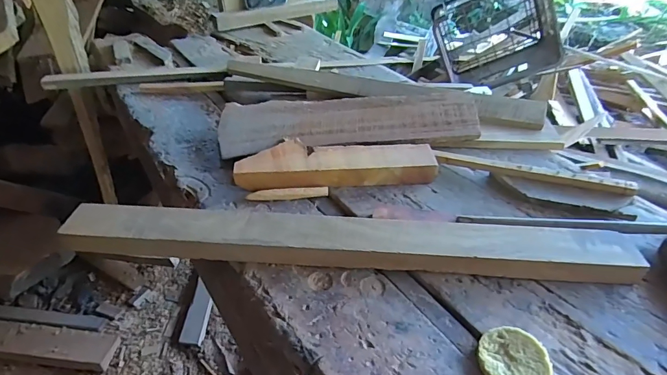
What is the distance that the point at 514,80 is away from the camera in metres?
1.679

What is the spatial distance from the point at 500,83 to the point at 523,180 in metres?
1.154

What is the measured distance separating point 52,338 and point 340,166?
107.5 centimetres

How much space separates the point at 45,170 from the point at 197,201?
1083mm

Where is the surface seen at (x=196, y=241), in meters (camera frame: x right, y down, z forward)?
(-0.198, 0.078, 0.576)

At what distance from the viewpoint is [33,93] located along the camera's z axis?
132.5 centimetres

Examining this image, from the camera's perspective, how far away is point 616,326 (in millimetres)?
518

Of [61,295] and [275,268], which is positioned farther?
[61,295]

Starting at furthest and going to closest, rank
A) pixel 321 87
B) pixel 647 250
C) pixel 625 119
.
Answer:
pixel 625 119 → pixel 321 87 → pixel 647 250

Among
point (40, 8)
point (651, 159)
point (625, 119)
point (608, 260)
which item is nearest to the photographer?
point (608, 260)

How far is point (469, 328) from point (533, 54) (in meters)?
1.494

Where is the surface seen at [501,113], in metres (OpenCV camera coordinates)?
(0.351, -0.154, 0.850)

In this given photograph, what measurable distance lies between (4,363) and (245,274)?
42.10 inches

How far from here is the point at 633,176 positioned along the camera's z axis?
1.316 meters

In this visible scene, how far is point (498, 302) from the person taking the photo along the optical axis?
547mm

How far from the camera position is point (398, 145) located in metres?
0.772

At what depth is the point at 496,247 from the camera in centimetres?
56.5

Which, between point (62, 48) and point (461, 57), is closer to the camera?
point (62, 48)

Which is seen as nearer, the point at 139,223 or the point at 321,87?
the point at 139,223

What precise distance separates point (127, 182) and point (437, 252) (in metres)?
1.222

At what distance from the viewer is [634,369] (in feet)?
1.572

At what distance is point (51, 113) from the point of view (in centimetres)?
136.3

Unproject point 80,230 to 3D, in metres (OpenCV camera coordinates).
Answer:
(-0.380, 0.065, 0.595)
